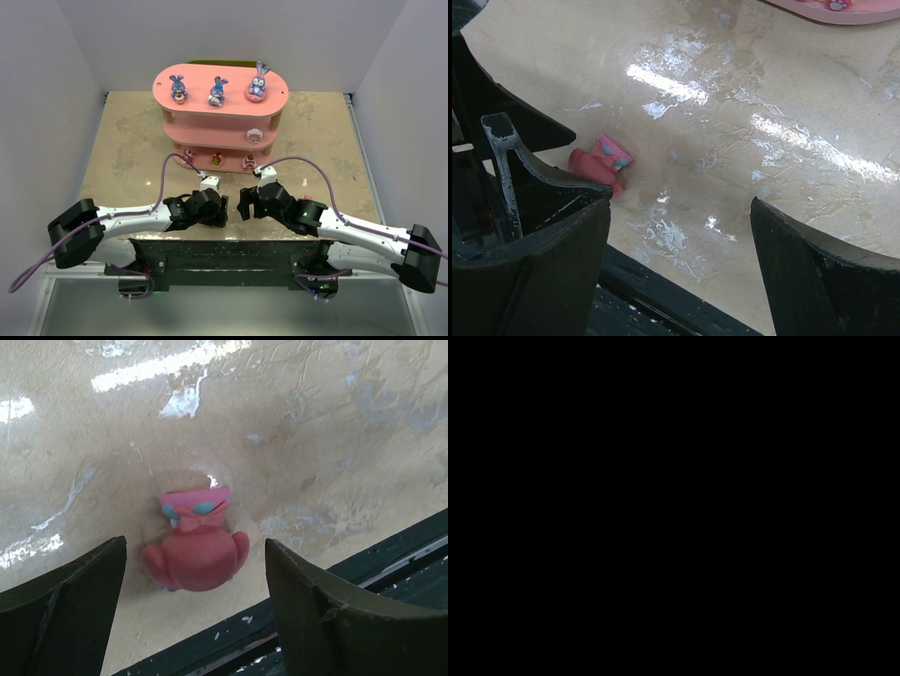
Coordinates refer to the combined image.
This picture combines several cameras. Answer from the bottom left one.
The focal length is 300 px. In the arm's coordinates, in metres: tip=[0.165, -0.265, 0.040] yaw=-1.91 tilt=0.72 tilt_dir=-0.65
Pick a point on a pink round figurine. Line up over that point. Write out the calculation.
Pink round figurine: at (198, 553)
Spot straight below the gripper: (192, 543)
Gap right in the picture ≈ 0.002 m
Gap up in the picture ≈ -0.005 m
Picture right, in the arm's axes = (cos(yaw), sin(yaw)) = (cos(-1.91), sin(-1.91)) = (-0.333, -0.943)
Picture up, in the arm's axes = (-sin(yaw), cos(yaw)) = (0.943, -0.333)
Move = gap right × picture right + gap up × picture up = 0.002 × (-0.333, -0.943) + (-0.005) × (0.943, -0.333) = (-0.005, 0.000) m
New position = tip + move = (0.165, -0.265) + (-0.005, 0.000) = (0.160, -0.265) m
Distance to move = √((-0.005)² + 0.000²) = 0.005 m
Lined up already (within 0.02 m)? 0.005 < 0.02, so yes
